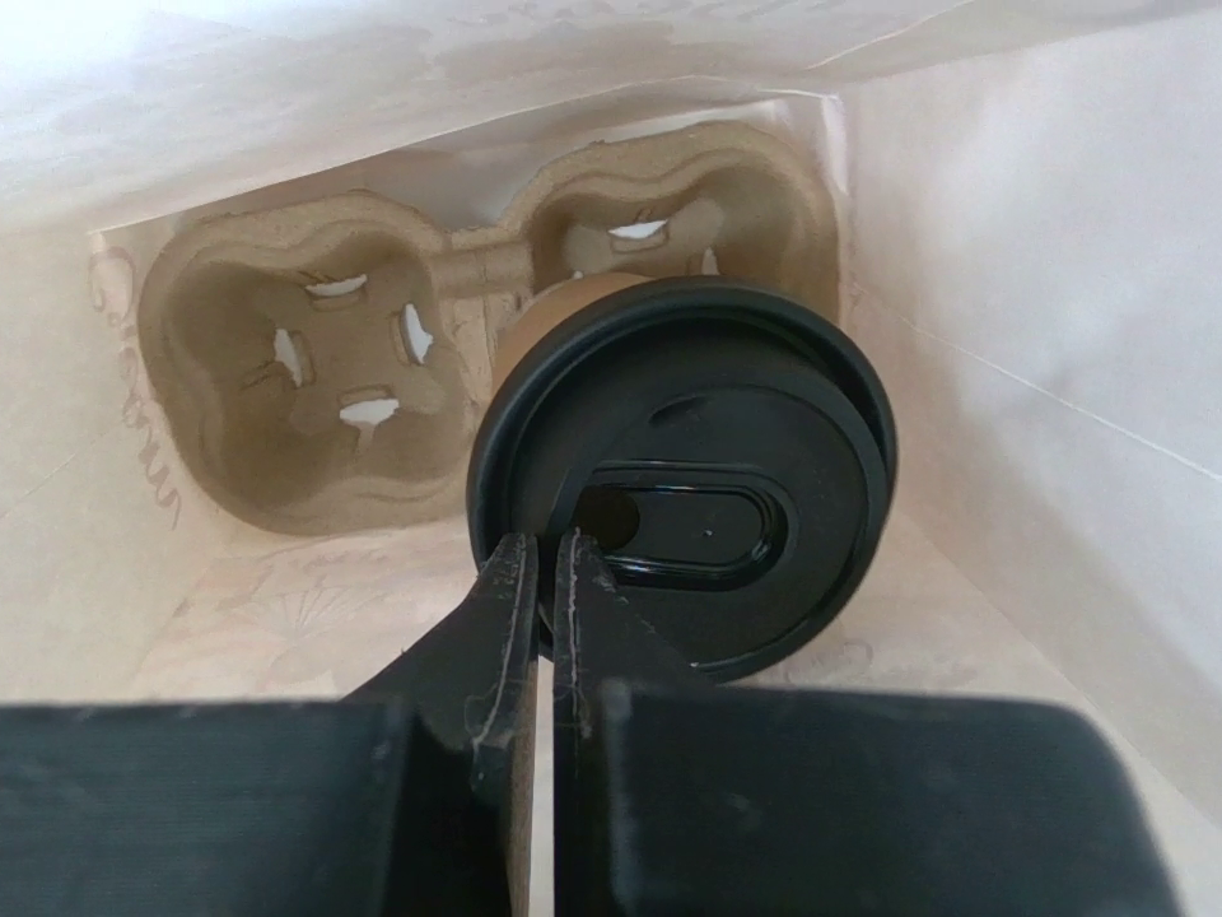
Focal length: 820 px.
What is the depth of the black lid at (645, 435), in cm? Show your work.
Real size: about 7.6 cm
Opposite edges: (513, 371), (873, 547)
Size in pixels = sqrt((873 - 513)^2 + (547 - 371)^2) = 401 px
Depth = focal length * real size / size in pixels = 820 * 7.6 / 401 = 15.5 cm
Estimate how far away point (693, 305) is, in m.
0.149
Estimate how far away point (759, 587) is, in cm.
15.8
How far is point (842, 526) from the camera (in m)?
0.155
